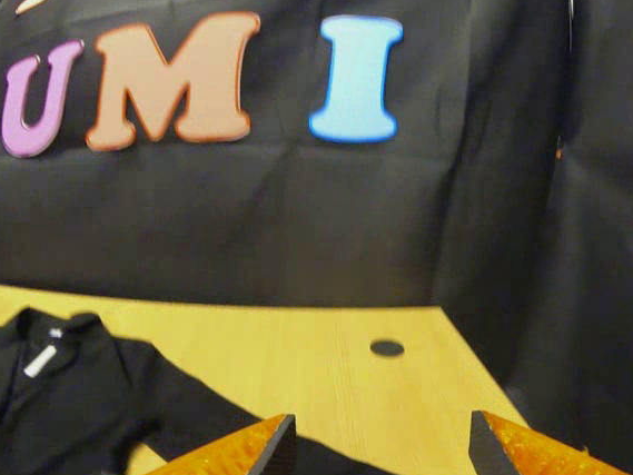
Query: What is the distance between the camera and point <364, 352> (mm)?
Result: roughly 531 mm
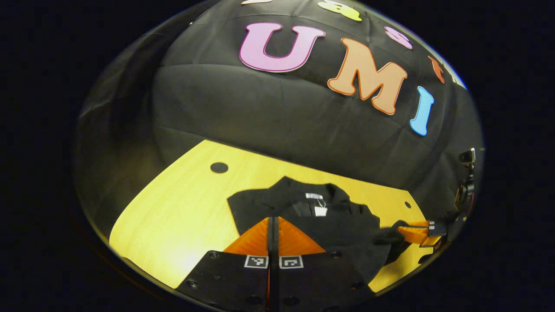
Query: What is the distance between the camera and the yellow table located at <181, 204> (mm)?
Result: roughly 221 mm
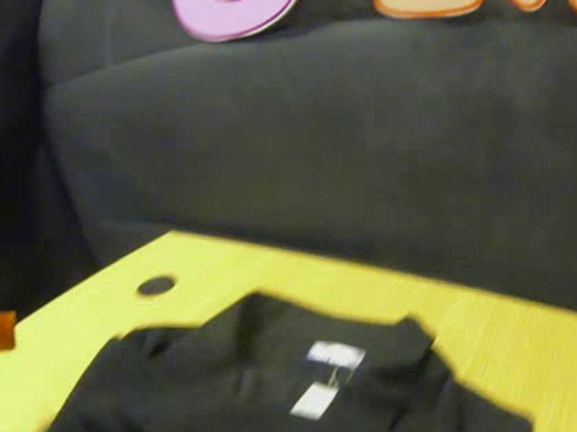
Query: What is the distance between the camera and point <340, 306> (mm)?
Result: roughly 457 mm
